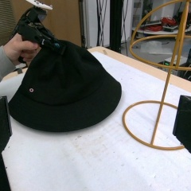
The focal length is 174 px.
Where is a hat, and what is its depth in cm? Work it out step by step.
Location: (67, 88)
Edge pixels: (26, 71), (107, 115)
Size in pixels = √((107 - 26)² + (115 - 71)²) = 92 px
Real size ≈ 23.0 cm
Depth = focal length × real size / size in pixels = 174 × 23.0 / 92 = 43.5 cm
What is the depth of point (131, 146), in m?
0.352
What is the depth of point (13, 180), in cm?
31.7
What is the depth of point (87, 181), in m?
0.301
